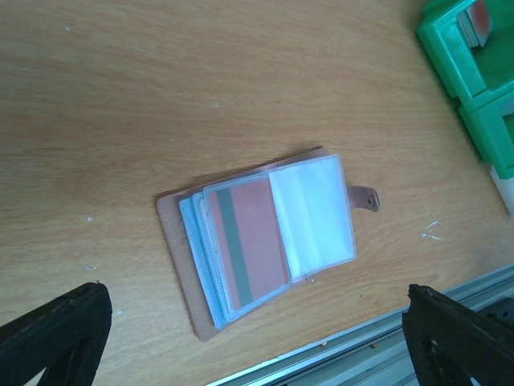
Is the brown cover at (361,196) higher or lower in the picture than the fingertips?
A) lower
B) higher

B

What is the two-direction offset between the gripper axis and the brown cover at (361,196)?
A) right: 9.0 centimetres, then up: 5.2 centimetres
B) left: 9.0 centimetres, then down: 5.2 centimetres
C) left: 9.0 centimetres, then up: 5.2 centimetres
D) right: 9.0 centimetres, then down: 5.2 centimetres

D

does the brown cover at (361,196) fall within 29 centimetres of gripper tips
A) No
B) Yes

B

